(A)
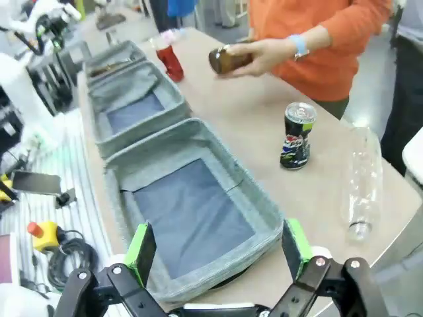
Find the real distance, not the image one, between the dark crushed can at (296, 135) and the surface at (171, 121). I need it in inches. 10.2 in
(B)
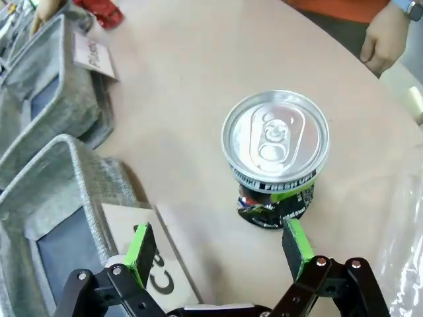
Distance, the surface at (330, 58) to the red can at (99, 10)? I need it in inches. 16.8 in
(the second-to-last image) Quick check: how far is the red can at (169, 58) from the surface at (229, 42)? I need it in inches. 101.5 in
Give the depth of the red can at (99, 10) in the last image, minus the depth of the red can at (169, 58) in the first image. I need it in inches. -11.9 in
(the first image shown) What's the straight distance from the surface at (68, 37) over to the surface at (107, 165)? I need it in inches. 93.9 in
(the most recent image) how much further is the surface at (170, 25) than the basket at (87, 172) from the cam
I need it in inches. 6.8 in
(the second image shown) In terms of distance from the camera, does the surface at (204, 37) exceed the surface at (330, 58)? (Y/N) Y
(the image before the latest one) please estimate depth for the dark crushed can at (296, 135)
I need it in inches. 15.9 in
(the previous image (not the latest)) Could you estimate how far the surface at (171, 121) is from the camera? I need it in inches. 19.8 in
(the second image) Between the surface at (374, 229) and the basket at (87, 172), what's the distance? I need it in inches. 10.8 in
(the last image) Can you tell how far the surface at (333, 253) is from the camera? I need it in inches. 7.6 in
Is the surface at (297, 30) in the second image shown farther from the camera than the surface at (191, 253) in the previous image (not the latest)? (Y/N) N
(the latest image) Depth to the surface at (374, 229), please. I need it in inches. 7.4 in
